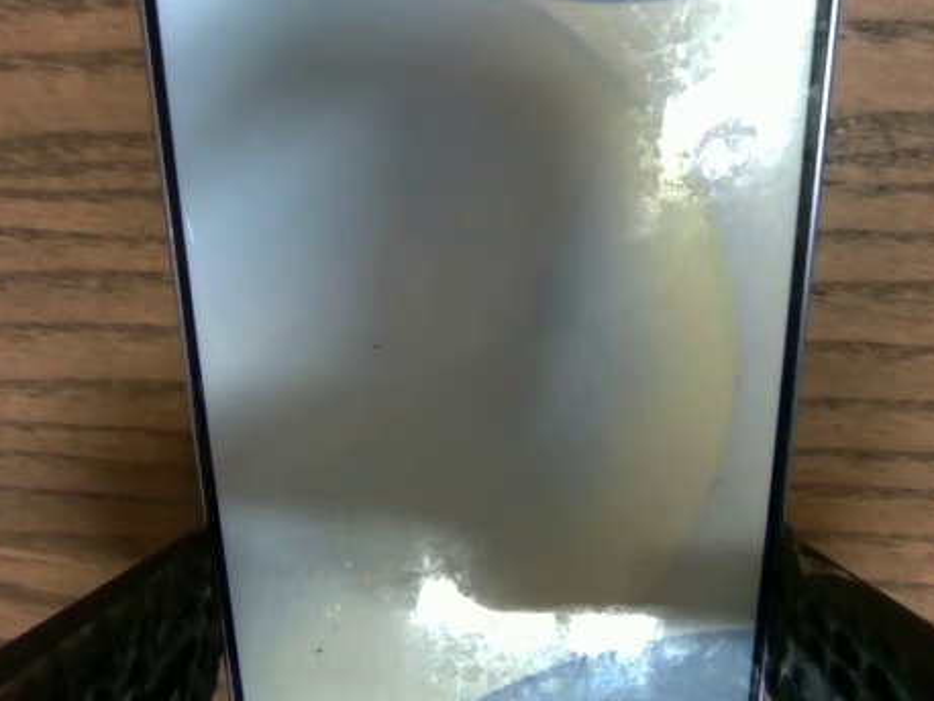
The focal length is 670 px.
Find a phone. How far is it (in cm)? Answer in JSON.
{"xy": [492, 151], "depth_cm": 7.5}
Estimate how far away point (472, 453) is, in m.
0.08
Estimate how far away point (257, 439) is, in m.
0.08
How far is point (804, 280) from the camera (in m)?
0.08
